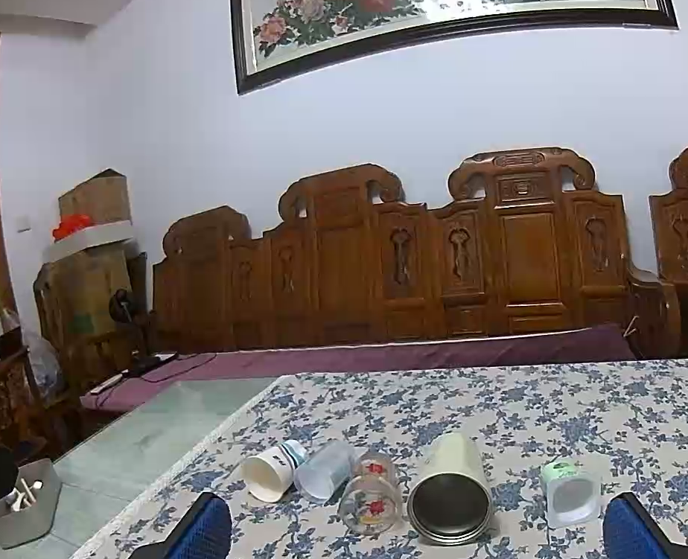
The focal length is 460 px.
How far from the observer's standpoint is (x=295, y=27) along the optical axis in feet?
5.880

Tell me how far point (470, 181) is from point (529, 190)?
214 millimetres

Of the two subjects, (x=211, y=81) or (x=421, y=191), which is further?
(x=211, y=81)

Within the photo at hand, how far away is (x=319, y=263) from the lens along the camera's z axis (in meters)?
1.839

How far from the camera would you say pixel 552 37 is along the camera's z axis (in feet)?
4.643

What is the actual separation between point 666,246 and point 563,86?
26.79 inches

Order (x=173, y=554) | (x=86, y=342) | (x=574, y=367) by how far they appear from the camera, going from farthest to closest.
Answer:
(x=86, y=342) > (x=574, y=367) > (x=173, y=554)

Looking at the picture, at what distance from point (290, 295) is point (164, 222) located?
0.873 m

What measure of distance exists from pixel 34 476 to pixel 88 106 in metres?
2.436

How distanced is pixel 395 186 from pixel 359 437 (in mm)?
1181

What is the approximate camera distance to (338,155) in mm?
1814

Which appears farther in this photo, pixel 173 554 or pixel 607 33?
pixel 607 33

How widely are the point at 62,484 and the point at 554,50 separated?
193.1 centimetres

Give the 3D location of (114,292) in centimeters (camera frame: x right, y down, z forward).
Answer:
(-115.2, 1.3, 210.1)

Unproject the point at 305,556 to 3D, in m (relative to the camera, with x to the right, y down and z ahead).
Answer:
(-0.053, 0.305, 0.447)

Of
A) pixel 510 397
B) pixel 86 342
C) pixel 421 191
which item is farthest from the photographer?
pixel 86 342

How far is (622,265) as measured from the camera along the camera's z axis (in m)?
1.351

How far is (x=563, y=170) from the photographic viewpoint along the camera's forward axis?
1.465 meters

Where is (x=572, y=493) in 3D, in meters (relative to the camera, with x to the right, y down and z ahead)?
(0.238, 0.220, 0.400)

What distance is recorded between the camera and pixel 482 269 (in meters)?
1.565

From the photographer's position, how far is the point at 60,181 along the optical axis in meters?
2.270

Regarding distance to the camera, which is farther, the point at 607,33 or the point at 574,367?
the point at 607,33

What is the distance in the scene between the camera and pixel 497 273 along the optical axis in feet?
5.053
